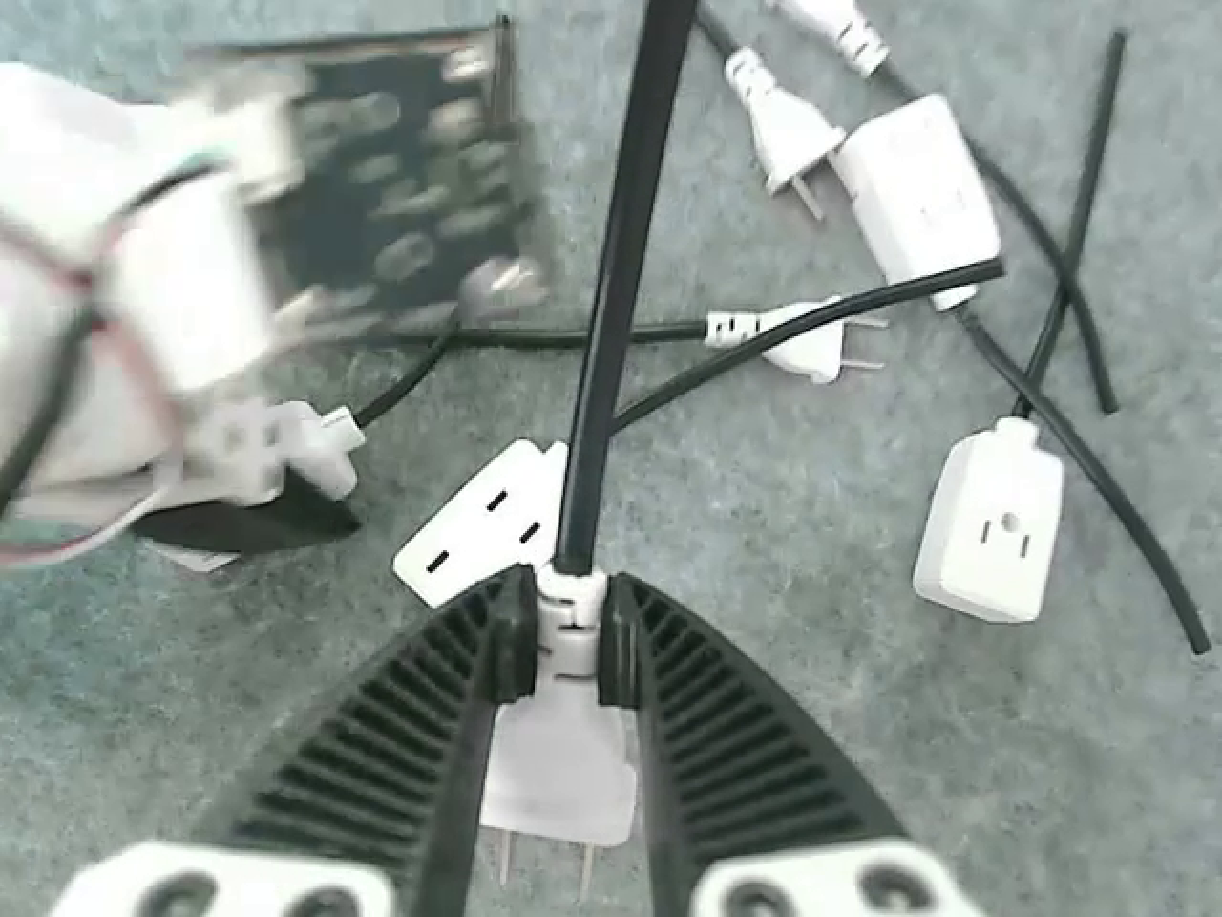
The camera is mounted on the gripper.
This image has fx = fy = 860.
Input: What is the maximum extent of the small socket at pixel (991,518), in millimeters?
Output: 59 mm
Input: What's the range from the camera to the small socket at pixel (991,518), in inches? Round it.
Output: 9 in
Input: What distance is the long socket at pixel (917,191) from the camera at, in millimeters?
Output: 241 mm
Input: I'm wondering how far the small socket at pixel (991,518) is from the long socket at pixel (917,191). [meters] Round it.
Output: 0.09 m
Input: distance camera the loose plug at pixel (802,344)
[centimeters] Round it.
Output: 24 cm
